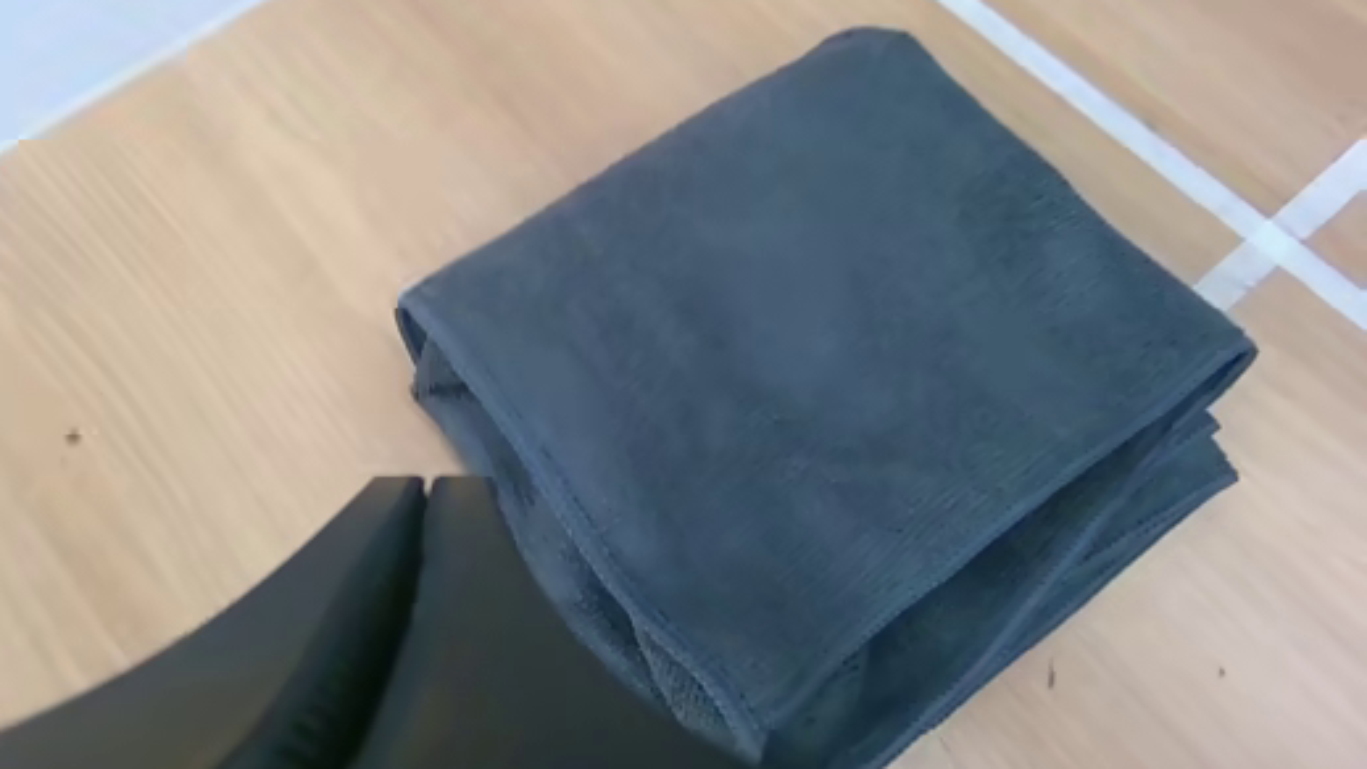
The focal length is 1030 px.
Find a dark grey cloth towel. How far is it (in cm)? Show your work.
Location: (825, 404)
Edges: (640, 153), (1037, 639)
Apparent span = √((1037 − 640)² + (639 − 153)²) = 628 px
True span ≈ 17.7 cm
Depth = focal length × true span ÷ apparent span = 1030 × 17.7 ÷ 628 = 29.0 cm
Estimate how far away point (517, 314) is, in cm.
29.0
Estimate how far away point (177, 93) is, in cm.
38.6
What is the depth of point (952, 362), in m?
0.286
